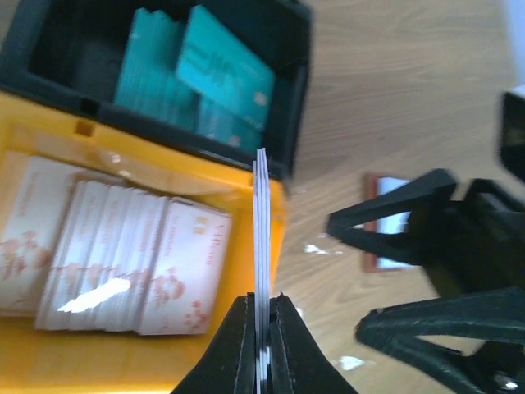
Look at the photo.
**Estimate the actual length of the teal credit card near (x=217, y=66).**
0.085 m

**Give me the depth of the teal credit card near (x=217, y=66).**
0.224 m

